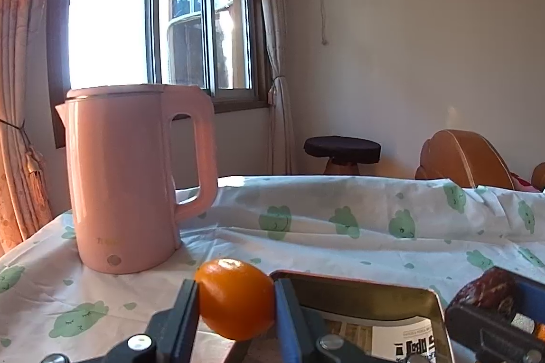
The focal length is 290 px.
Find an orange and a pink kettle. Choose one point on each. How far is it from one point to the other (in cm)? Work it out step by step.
Orange: at (238, 306), depth ≈ 11.0 cm
Pink kettle: at (126, 212), depth ≈ 30.9 cm
Difference across the image ≈ 12.9 cm
Depth difference = 30.9 - 11.0 = 19.9 cm
Total distance = √(difference across the image² + depth difference²) = √(12.9² + 19.9²) = 23.7 cm
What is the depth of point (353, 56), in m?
2.059
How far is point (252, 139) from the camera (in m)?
2.131
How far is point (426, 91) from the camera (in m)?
1.863
